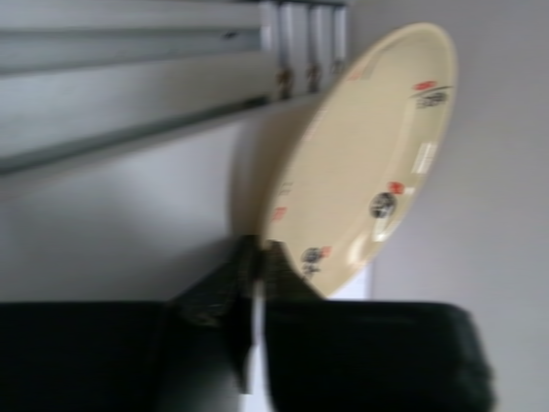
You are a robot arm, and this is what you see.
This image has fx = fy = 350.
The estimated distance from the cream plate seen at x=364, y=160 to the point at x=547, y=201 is 5 inches.
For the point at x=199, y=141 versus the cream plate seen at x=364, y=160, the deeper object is the cream plate seen at x=364, y=160.
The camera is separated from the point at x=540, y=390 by 10 inches.
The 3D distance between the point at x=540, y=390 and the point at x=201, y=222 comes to 12 inches.
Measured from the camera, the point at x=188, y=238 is 5 inches away.
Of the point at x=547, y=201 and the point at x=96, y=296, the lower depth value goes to the point at x=96, y=296.
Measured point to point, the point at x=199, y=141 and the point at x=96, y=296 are 2 inches apart.
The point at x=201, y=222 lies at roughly 5 inches from the camera.
